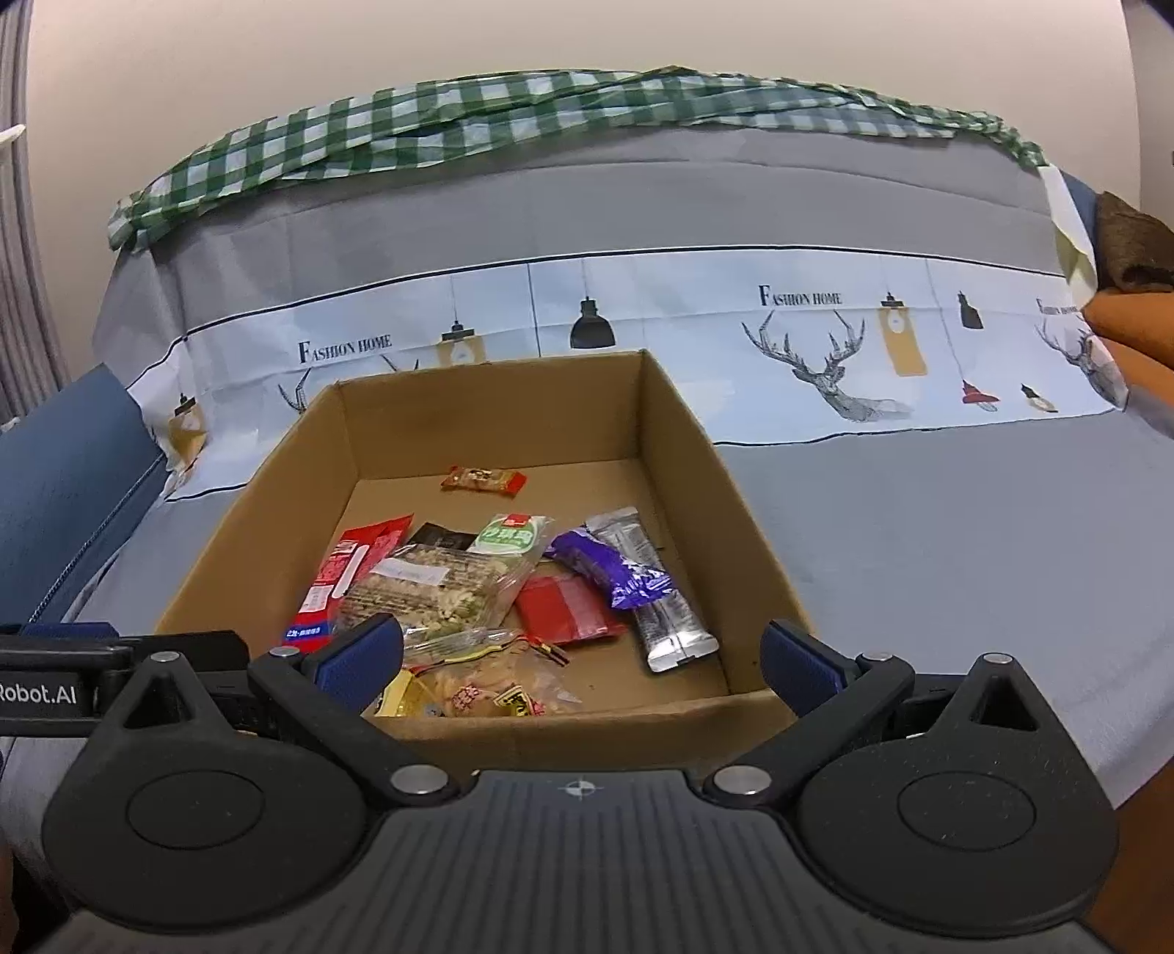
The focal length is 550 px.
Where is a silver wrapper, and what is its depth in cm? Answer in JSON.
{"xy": [672, 624], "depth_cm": 30.6}
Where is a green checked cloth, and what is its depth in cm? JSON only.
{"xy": [514, 111], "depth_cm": 58.8}
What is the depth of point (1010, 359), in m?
0.69
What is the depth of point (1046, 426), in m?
0.58
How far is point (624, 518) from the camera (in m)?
0.42
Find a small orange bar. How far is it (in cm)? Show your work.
Pixel: (485, 479)
Endpoints: (444, 477), (526, 485)
Apparent size = sqrt((526 - 444)**2 + (485 - 477)**2) = 82 px
True size ~ 7.2 cm
Depth = focal length * true size / apparent size = 550 * 7.2 / 82 = 48.3 cm
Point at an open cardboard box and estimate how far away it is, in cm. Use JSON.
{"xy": [676, 441], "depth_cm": 37.7}
